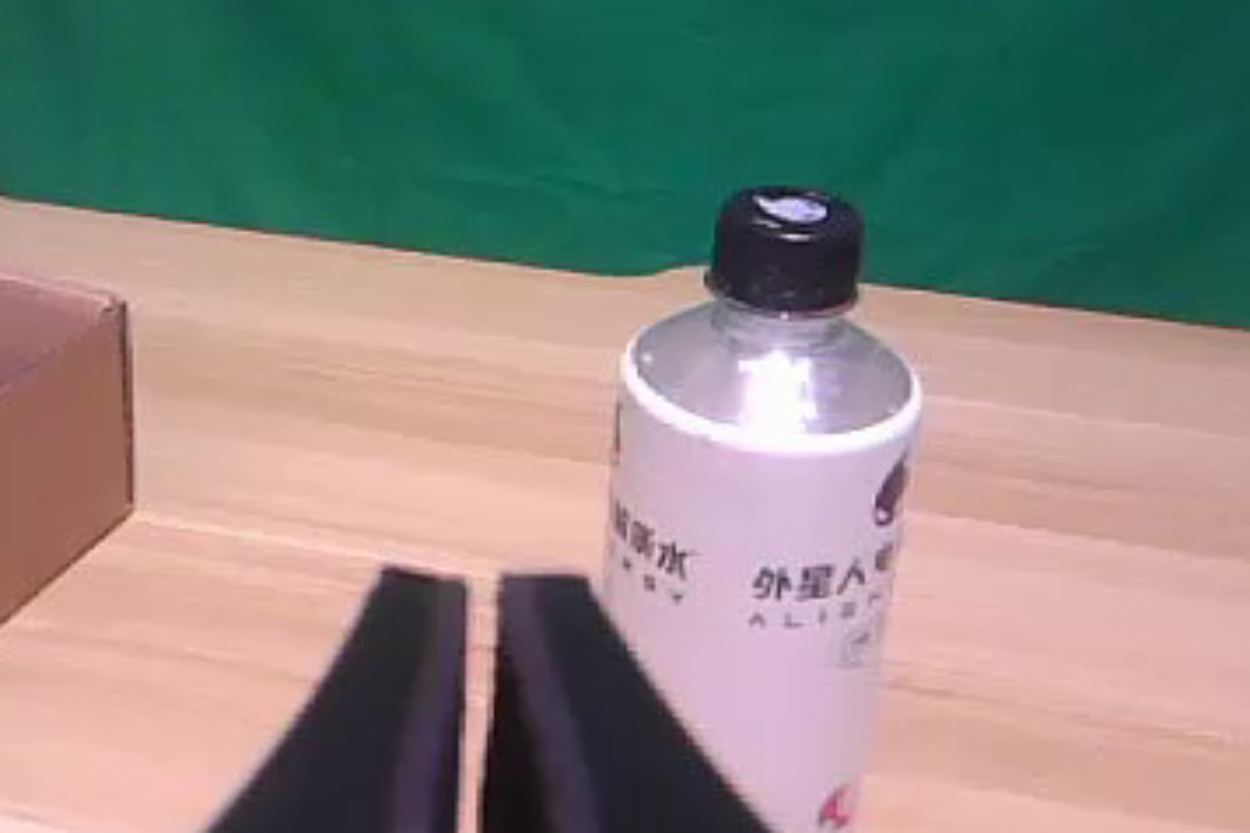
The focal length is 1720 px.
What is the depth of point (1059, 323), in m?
0.751
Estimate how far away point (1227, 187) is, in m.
0.742
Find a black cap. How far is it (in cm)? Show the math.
Location: (786, 257)
Endpoints: (714, 243), (860, 255)
Apparent size = √((860 - 714)² + (255 - 243)²) = 146 px
Physical size ≈ 2.9 cm
Depth = focal length × physical size / apparent size = 1720 × 2.9 / 146 = 34.2 cm
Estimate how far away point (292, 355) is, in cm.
69.7
